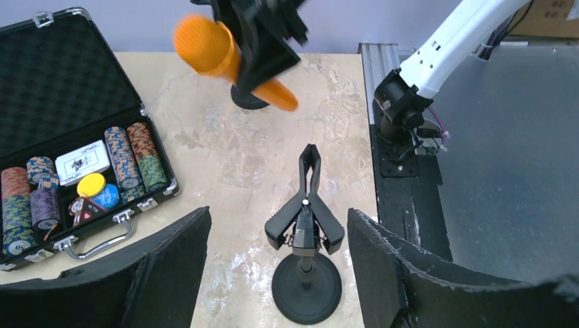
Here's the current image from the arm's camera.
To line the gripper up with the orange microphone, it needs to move 6.6 centimeters to the left.
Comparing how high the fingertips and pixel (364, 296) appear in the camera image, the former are higher.
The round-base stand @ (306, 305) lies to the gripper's right.
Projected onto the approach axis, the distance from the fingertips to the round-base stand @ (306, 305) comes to 5.7 centimeters.
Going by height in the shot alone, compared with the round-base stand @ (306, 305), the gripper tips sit higher.
